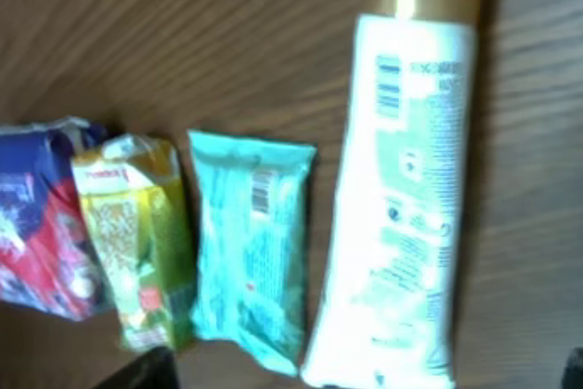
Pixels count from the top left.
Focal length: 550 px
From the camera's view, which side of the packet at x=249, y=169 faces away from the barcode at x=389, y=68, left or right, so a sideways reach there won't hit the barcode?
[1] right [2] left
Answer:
[2] left
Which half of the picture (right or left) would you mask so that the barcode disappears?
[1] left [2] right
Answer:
[2] right
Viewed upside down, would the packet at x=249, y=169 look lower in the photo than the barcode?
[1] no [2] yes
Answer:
[1] no
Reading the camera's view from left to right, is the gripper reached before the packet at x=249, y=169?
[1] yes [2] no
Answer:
[2] no
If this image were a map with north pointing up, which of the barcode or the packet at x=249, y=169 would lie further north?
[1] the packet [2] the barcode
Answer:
[2] the barcode
